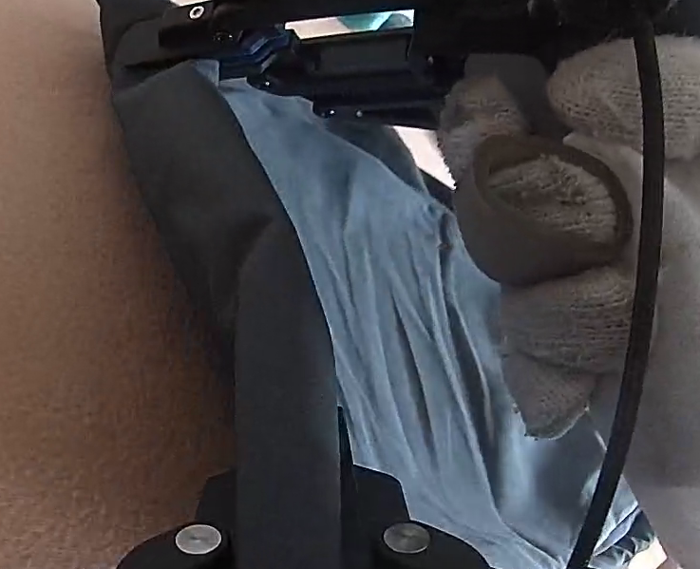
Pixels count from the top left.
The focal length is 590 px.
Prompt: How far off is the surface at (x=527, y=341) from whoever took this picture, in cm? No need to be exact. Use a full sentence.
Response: The estimated depth of the surface at (x=527, y=341) from the camera is 12 cm.

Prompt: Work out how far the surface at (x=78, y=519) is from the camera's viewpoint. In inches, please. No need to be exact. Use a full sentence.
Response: Relative to the camera, the surface at (x=78, y=519) sits at a depth of 5 in.

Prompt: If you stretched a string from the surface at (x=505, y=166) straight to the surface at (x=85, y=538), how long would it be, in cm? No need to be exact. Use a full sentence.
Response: The distance separating the surface at (x=505, y=166) and the surface at (x=85, y=538) is roughly 13 cm.

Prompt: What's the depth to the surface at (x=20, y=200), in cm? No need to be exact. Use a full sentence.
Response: The surface at (x=20, y=200) has a depth from the camera of 16 cm.

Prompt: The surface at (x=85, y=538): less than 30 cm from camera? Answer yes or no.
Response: Yes.

